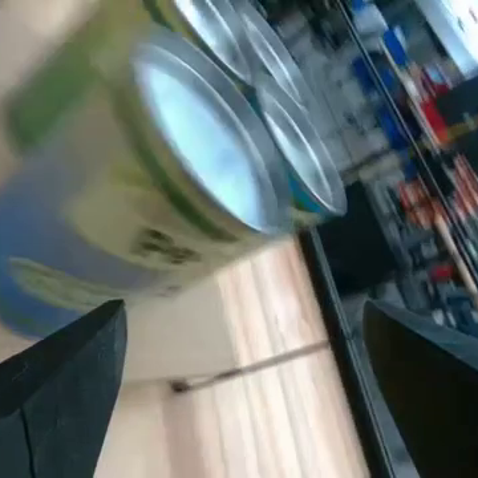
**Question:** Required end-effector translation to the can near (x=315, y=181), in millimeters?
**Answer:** right by 34; up by 15; forward by 86

